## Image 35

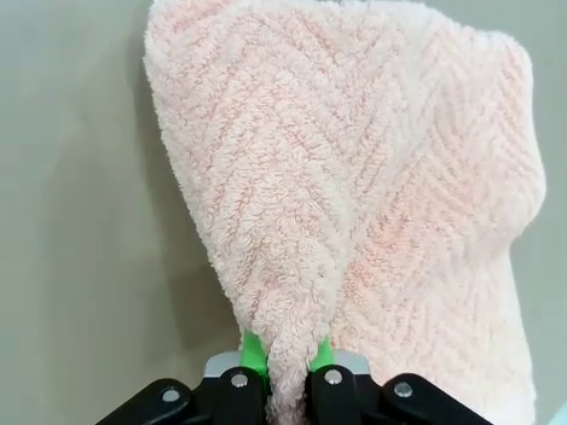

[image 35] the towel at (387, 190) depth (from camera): 0.16 metres
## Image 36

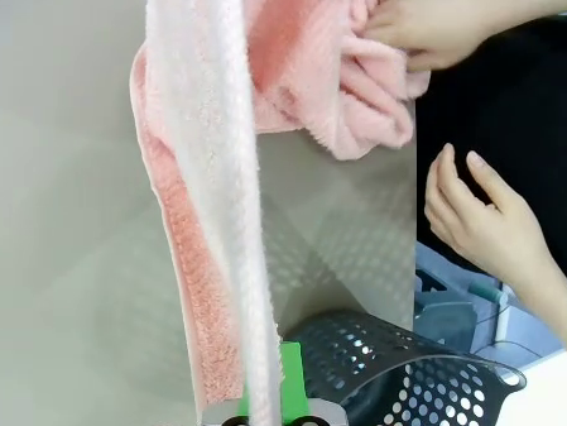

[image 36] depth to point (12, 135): 0.41 metres
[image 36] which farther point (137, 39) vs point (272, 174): Point (272, 174)
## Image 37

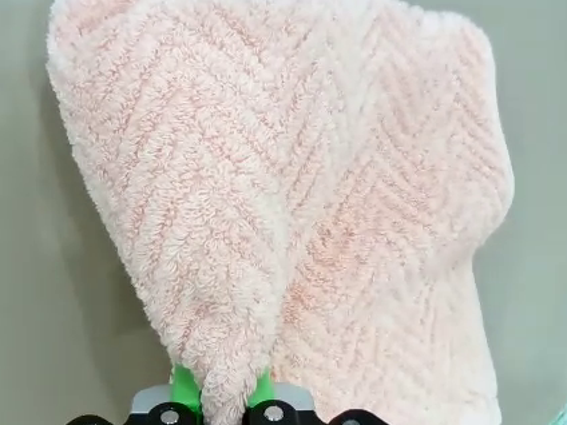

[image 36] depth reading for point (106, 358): 0.48 metres
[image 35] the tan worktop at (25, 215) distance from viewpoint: 0.14 metres
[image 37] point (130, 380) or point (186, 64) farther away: Point (130, 380)
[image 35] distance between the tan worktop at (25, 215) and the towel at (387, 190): 0.14 metres
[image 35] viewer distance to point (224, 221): 0.12 metres
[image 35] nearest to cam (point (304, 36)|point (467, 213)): Point (304, 36)
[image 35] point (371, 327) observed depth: 0.16 metres
